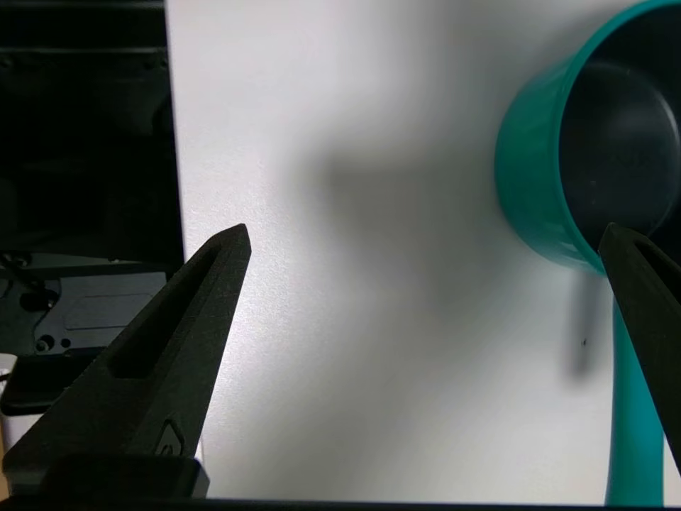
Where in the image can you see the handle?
[629,426]

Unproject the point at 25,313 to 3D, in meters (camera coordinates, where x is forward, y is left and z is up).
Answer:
(0.333, 0.213, -0.040)

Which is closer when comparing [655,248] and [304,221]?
[655,248]

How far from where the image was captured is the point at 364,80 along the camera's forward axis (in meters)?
0.22

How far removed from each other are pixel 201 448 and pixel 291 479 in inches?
1.88

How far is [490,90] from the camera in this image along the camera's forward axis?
23.1 centimetres

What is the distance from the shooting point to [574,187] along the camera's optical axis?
0.24 m

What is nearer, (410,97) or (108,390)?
(108,390)

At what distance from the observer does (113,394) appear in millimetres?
77

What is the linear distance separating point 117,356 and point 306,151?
156 mm

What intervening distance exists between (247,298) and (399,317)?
0.250ft

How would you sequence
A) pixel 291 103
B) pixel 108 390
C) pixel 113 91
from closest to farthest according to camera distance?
pixel 108 390 → pixel 291 103 → pixel 113 91

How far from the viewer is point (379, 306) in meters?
0.23

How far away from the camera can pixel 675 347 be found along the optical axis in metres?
0.09

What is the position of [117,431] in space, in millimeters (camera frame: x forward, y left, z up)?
(71, 33, -26)

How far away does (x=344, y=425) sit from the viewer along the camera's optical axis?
23.7cm

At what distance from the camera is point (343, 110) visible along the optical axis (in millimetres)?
224

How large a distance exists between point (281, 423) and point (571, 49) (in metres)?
0.24
